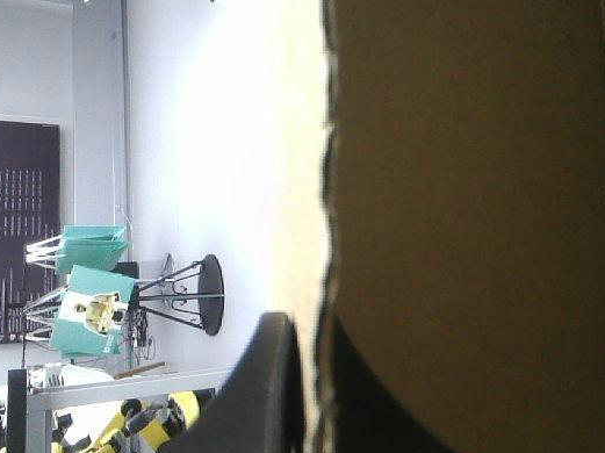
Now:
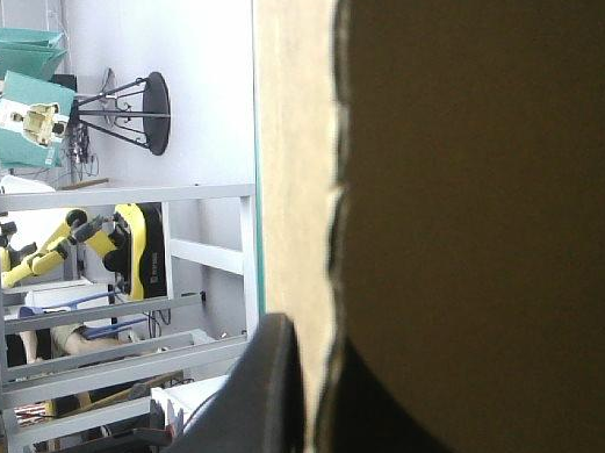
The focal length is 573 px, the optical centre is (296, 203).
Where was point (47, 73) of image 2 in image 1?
[109, 264]
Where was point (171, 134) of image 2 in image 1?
[225, 313]
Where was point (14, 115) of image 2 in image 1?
[77, 306]
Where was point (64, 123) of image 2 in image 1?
[123, 310]
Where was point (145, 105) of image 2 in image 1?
[200, 286]
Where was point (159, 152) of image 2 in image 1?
[214, 332]
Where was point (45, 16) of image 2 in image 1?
[113, 211]
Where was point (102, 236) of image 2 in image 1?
[156, 425]
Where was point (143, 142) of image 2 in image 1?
[198, 323]
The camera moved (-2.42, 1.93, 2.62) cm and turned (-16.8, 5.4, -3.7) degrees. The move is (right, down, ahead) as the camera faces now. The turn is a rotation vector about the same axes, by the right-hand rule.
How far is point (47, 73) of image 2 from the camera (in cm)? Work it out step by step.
Match in image 1: (109, 264)
Lens distortion: small
Corrected for the turn = (109, 264) rotated by (16.8, -5.4, 3.7) degrees = (45, 79)
Shift in y = 79 - 73 = 6 px, too small to triangulate
Depth: about 346.4 cm
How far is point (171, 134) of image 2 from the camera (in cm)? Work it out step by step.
Match in image 1: (225, 313)
Lens distortion: small
Corrected for the turn = (225, 313) rotated by (16.8, -5.4, 3.7) degrees = (169, 137)
Shift in y = 137 - 134 = 3 px, too small to triangulate
Depth: about 329.5 cm
